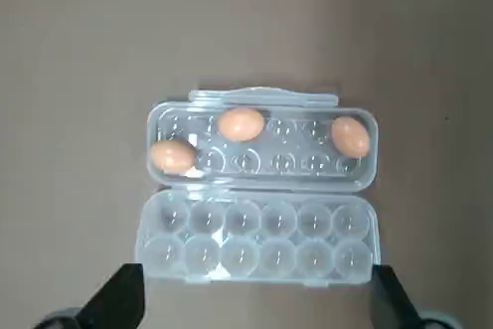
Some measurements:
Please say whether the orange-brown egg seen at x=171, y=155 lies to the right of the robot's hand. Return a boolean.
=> False
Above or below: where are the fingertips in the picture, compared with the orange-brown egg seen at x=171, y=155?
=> Below
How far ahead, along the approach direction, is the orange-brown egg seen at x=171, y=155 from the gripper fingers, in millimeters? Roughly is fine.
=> 328 mm
